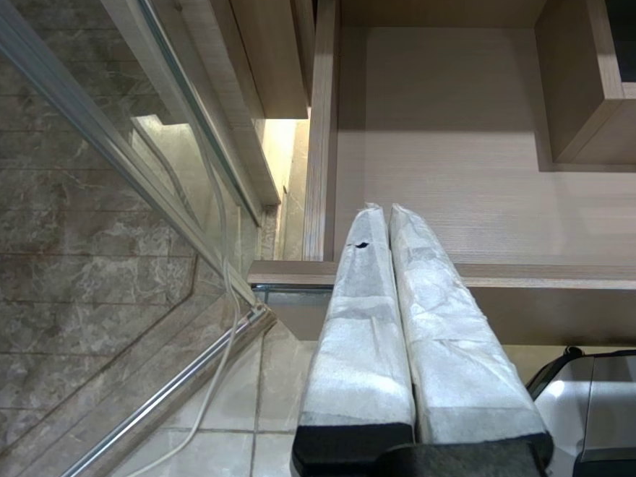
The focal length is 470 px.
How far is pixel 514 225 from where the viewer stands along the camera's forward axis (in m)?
0.436

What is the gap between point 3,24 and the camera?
0.193 meters

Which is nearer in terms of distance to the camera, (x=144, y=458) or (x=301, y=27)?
(x=301, y=27)

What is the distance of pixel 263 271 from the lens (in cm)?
25.7

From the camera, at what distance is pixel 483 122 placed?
47.6cm

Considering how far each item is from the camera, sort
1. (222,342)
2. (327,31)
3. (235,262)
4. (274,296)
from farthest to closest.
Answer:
1. (222,342)
2. (235,262)
3. (327,31)
4. (274,296)

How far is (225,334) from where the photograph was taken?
621mm

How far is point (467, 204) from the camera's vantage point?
17.61 inches

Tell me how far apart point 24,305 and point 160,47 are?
496 millimetres

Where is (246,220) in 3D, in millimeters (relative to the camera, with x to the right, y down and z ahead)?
(-91, -23, 600)

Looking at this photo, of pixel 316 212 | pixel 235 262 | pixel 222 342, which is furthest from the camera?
pixel 222 342

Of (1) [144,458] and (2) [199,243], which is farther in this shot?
(1) [144,458]

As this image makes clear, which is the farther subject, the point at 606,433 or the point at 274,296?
the point at 606,433

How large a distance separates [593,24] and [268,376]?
52.9 centimetres

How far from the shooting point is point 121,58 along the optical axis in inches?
10.87

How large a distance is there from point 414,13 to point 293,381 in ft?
1.537

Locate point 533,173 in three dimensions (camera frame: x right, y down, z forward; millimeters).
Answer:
(214, -64, 452)

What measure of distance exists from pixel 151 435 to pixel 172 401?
4.9 centimetres

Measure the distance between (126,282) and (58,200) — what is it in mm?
178

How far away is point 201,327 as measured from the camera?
2.081ft

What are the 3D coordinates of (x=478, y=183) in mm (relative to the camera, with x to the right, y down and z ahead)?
(158, -55, 454)

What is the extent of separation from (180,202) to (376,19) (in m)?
0.308

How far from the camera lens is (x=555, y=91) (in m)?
0.450
